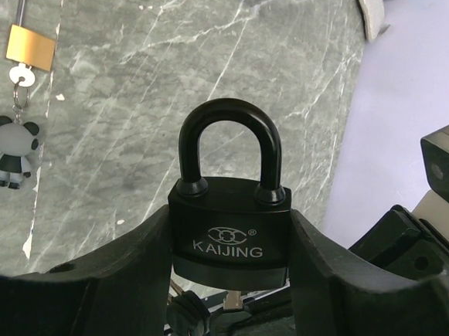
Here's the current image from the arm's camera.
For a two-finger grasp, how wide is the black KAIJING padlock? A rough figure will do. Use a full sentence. The true width of the black KAIJING padlock is 0.05 m.
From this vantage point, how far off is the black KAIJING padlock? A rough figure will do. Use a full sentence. From the viewpoint of this photo, the black KAIJING padlock is 0.12 m away.
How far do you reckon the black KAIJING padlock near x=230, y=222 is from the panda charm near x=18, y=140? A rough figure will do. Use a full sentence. Going straight from the black KAIJING padlock near x=230, y=222 to the panda charm near x=18, y=140 covers 0.21 m.
